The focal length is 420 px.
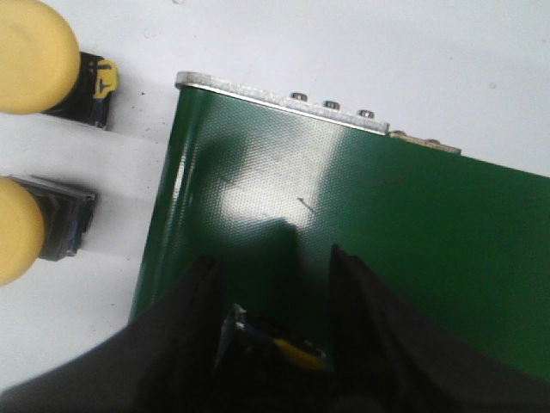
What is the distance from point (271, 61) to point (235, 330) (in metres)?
0.15

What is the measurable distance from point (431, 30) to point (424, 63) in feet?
0.06

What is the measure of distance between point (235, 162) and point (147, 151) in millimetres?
81

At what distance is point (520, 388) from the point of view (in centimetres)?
5.6

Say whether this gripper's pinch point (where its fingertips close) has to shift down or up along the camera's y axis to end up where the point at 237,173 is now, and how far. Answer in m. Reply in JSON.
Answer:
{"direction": "up", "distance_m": 0.039}

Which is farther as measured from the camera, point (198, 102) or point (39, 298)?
point (39, 298)

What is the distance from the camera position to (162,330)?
7.5cm

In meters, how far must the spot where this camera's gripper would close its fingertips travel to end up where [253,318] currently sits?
0.01

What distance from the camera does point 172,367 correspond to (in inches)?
2.58

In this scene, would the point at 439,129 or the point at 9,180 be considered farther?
the point at 439,129

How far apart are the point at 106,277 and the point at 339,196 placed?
0.423ft

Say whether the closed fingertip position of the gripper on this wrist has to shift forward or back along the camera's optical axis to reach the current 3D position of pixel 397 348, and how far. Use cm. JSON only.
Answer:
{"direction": "back", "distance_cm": 4.7}

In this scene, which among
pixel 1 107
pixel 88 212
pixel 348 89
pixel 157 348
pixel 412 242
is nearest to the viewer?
pixel 157 348

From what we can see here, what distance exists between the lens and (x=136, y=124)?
0.21 metres

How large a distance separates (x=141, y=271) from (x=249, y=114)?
0.229 ft

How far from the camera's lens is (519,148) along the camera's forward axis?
0.25 metres

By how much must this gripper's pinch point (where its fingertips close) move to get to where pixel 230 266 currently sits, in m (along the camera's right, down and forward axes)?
(-0.016, -0.005, 0.039)

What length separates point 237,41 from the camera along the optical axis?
0.728 ft

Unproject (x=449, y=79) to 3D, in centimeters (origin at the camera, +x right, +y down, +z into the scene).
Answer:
(9.9, -6.2, 24.2)

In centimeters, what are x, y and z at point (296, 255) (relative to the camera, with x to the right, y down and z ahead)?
(0.8, 2.5, 15.9)

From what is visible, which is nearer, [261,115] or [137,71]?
[261,115]

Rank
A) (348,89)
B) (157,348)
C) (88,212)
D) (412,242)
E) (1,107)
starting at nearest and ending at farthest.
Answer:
(157,348) < (1,107) < (412,242) < (88,212) < (348,89)

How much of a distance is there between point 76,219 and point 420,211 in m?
0.14

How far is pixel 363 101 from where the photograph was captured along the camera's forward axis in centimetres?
23.3

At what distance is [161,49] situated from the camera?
0.22 meters

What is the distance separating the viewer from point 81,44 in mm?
209

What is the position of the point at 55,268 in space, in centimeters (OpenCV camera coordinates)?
(-10.9, 3.9, 21.1)
